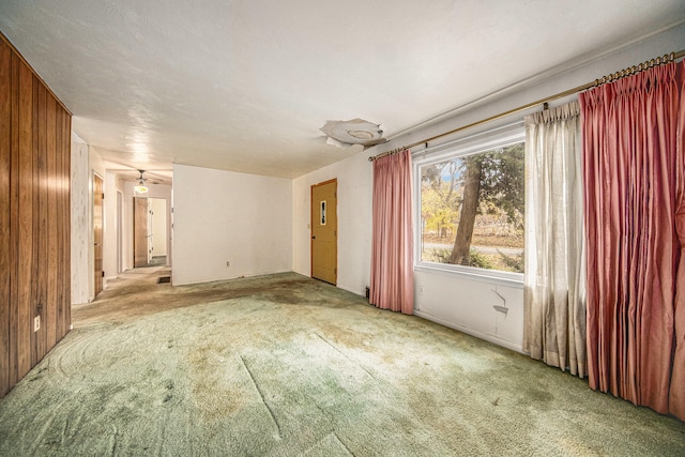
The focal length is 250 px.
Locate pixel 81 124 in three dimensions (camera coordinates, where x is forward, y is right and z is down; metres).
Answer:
(3.05, -3.16, -1.26)

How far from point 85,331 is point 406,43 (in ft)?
13.5

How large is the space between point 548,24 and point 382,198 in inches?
92.0

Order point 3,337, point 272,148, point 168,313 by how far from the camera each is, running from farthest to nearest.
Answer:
point 272,148 > point 168,313 > point 3,337

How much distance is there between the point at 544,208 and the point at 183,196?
5679 mm

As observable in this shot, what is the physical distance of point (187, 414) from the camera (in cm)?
152

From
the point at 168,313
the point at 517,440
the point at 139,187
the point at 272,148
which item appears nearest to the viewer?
the point at 517,440

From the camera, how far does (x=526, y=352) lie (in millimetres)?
2246

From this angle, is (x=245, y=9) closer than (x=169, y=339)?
Yes

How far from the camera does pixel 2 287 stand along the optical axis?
1.65 metres

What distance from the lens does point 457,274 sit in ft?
9.31

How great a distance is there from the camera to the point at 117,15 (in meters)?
1.47

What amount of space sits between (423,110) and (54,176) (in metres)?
3.65

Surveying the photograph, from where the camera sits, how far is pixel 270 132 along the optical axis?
3305 mm

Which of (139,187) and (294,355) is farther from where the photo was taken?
(139,187)

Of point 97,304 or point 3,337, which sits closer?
point 3,337

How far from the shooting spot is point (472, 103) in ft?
8.13

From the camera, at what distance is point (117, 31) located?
5.23ft

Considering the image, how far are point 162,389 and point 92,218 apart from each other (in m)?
3.44

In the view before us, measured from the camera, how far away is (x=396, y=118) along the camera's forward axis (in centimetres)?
289

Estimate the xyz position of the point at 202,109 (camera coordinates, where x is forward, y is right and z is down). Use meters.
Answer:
(2.67, -1.48, -1.26)

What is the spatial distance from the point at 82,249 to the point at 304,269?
12.3 ft

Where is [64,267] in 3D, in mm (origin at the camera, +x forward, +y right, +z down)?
(2500, -2756, 382)
